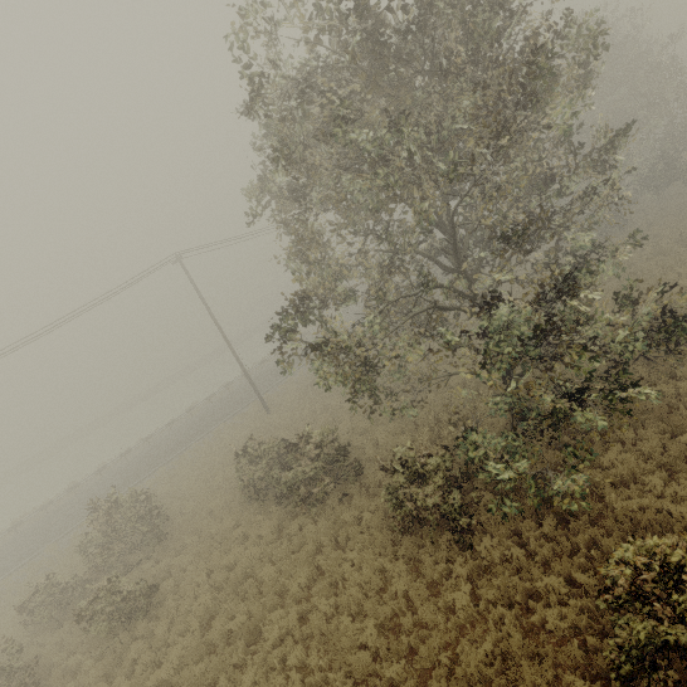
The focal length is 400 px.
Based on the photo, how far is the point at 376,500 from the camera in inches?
573

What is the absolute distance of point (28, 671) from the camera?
14.1 meters

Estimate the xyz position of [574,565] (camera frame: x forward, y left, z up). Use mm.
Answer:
(8951, -5176, -4942)

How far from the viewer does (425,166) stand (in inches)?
323

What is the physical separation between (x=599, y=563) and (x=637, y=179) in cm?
2632

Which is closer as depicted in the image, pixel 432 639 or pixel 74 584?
pixel 432 639

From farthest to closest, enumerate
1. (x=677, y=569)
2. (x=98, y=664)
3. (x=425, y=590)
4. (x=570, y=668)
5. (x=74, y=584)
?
(x=74, y=584)
(x=98, y=664)
(x=425, y=590)
(x=570, y=668)
(x=677, y=569)

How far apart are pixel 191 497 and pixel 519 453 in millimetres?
18220

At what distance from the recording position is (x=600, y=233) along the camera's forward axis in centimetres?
2799

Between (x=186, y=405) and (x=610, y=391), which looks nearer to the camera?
(x=610, y=391)

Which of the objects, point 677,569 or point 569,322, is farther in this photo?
point 569,322

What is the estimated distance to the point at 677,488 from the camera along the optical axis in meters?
9.13

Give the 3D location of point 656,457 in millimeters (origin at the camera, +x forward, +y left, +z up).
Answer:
(10381, -8287, -2995)

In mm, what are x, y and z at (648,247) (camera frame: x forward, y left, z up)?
(21864, -17373, 5500)

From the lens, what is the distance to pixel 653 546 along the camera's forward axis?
7149 mm

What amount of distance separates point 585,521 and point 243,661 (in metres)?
9.81

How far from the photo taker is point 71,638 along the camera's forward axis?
52.1 feet

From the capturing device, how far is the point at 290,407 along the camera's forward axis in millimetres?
27520

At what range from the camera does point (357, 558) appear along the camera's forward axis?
1239 cm

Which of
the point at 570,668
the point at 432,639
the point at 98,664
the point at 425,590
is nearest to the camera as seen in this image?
the point at 570,668

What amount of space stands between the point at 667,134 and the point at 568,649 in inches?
1296
